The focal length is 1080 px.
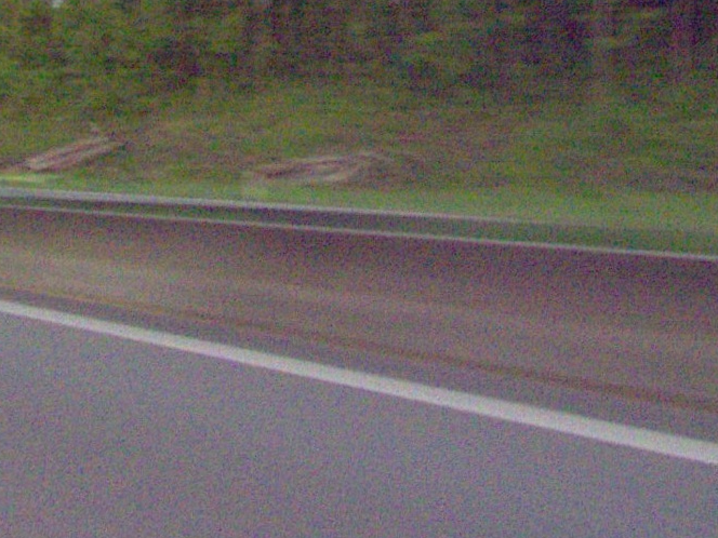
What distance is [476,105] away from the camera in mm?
75045

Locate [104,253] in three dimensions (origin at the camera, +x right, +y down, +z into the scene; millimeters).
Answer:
(-2374, -173, 10680)

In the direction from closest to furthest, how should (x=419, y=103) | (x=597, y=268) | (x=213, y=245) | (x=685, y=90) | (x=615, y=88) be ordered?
(x=597, y=268) → (x=213, y=245) → (x=685, y=90) → (x=615, y=88) → (x=419, y=103)

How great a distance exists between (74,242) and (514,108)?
63.7 meters

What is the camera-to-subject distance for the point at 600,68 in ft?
213

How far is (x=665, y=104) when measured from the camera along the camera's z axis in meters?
62.1

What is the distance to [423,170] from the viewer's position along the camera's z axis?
62821 millimetres

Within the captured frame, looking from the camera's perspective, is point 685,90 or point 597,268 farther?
point 685,90

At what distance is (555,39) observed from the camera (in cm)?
7592

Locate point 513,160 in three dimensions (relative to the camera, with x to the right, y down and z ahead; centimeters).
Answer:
(902, -609, 6177)

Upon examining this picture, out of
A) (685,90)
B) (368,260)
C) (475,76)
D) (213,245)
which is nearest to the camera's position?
(368,260)

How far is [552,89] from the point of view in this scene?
237ft

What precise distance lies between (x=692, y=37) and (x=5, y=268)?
67.2 metres

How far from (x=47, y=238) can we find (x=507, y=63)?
66.0 metres

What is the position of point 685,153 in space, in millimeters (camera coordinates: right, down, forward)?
(17186, -5805, 54963)

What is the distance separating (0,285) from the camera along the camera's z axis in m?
12.0

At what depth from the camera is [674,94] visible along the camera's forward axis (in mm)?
64102

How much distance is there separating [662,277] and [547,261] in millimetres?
828

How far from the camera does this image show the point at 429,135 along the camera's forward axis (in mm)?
71996

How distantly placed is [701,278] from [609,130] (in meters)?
55.3

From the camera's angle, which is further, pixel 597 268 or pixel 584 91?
pixel 584 91

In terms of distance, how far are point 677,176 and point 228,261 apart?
1863 inches

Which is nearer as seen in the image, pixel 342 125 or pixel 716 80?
pixel 716 80
